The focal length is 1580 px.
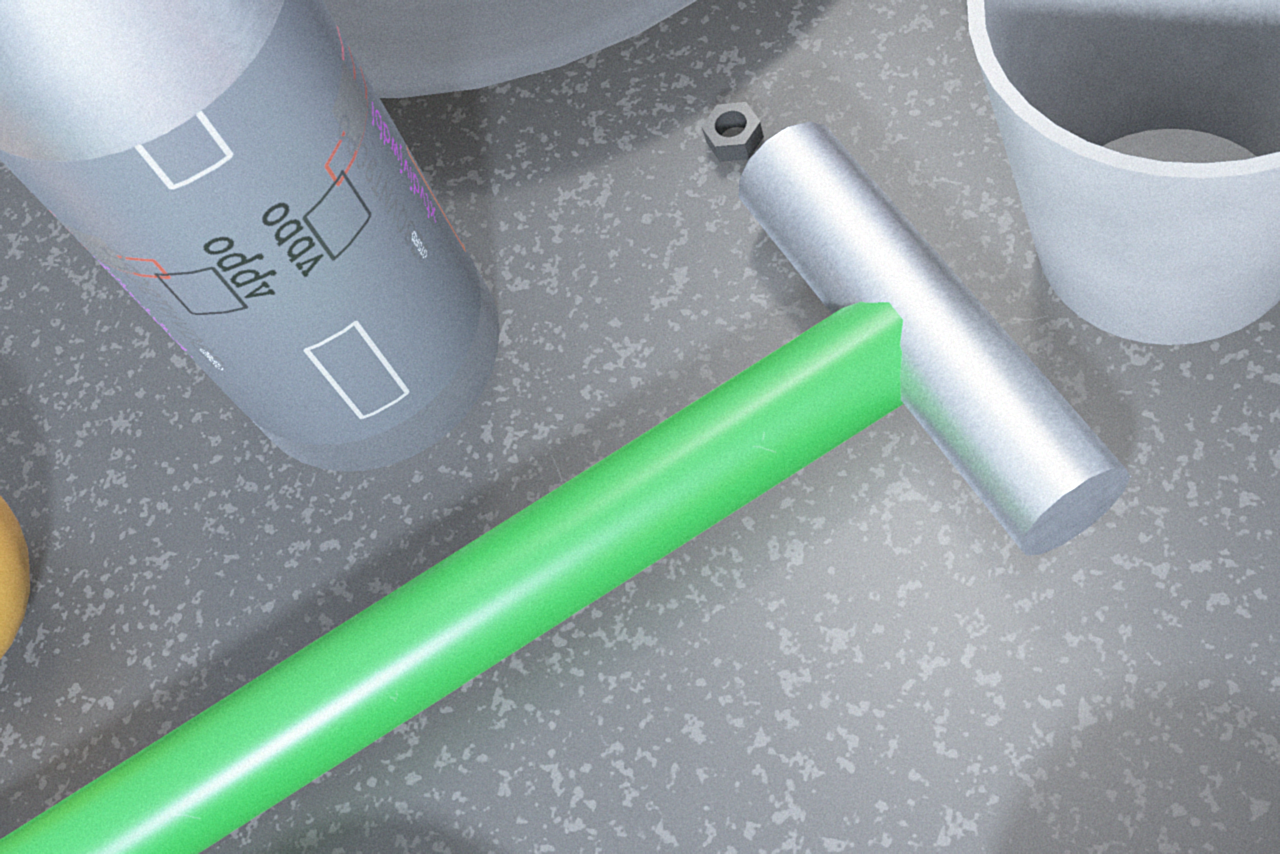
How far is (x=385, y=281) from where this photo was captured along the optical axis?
12.99 inches

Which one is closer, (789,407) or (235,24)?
(235,24)

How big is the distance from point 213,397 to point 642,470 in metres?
0.127

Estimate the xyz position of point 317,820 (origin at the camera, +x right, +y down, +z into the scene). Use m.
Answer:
(-0.070, 0.085, 0.342)

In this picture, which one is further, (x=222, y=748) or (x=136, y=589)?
(x=136, y=589)

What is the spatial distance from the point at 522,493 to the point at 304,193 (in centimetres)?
9.8

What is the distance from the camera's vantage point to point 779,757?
0.326 meters

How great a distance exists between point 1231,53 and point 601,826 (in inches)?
8.44

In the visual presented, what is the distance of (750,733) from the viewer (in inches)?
12.97

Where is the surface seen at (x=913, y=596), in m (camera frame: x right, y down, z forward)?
(0.058, 0.036, 0.335)

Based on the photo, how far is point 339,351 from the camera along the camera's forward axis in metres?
0.335

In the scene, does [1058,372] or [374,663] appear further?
[1058,372]

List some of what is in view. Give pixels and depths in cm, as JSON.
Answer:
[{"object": "nut", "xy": [730, 120], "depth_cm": 39.8}]

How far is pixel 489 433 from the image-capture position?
0.376 metres

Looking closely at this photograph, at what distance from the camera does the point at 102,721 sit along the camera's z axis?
14.34 inches

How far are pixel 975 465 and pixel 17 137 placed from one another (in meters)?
0.191

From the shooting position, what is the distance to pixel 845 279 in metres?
0.346

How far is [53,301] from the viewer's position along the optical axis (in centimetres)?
42.5
